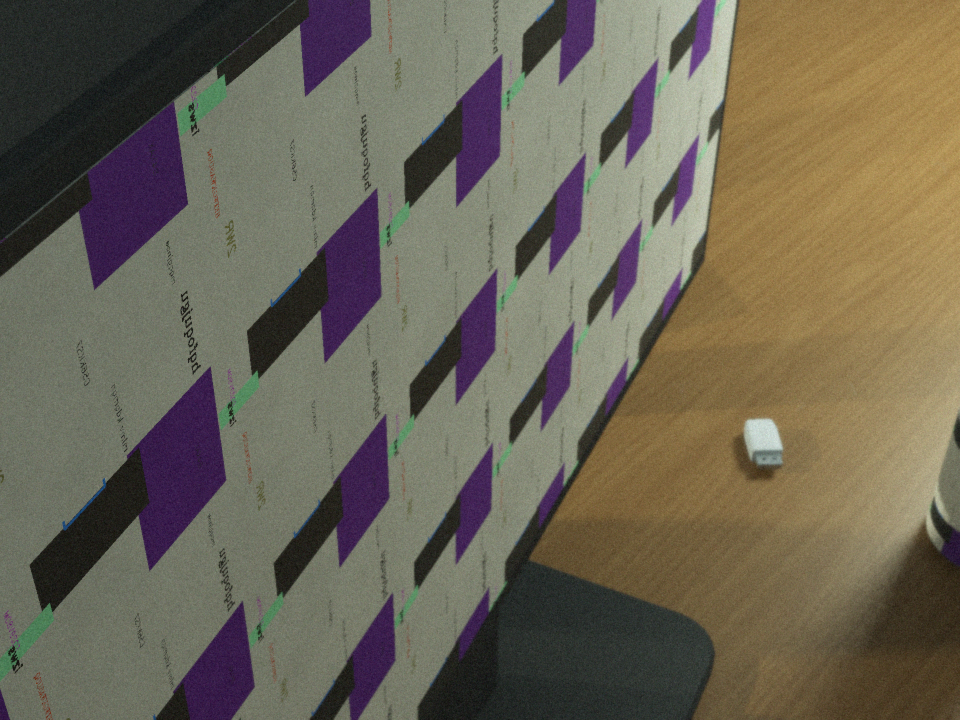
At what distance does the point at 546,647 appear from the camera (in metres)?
0.736

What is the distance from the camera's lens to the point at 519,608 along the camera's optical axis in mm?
754

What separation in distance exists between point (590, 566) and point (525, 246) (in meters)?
0.301

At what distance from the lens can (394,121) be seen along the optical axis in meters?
0.399

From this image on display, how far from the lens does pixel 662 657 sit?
0.732 metres

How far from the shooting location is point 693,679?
2.368 ft

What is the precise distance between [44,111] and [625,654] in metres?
1.458

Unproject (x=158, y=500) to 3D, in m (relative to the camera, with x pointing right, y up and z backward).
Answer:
(-0.073, -0.032, -0.339)

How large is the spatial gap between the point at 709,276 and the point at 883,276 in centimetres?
11.6

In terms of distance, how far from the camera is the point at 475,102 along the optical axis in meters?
0.449

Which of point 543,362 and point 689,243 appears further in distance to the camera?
point 689,243

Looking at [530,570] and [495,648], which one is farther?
[530,570]

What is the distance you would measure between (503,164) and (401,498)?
0.375ft

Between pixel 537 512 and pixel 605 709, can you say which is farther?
pixel 605 709

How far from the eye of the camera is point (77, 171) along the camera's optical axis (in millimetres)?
277

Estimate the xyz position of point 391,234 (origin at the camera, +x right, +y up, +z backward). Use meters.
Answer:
(-0.025, 0.035, -0.419)

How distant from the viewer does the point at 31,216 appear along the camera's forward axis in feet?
0.877
